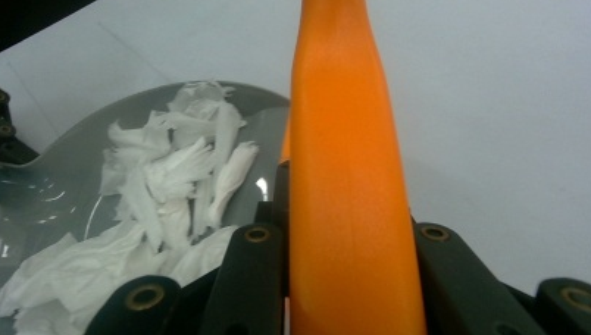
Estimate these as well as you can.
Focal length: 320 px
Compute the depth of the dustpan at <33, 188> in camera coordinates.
about 19.9 centimeters
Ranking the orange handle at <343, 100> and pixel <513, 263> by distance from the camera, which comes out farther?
pixel <513, 263>
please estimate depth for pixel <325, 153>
about 7.7 centimeters
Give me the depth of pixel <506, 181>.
about 17.1 centimeters
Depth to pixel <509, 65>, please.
about 21.2 centimeters
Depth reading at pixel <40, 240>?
about 19.5 centimeters
